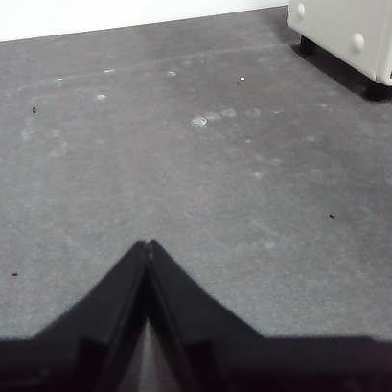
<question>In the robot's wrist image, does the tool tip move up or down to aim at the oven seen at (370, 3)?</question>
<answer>Up.</answer>
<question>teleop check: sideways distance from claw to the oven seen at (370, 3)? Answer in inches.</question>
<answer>8.2 inches to the right.</answer>
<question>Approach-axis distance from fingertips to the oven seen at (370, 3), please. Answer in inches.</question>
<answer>12.5 inches.</answer>
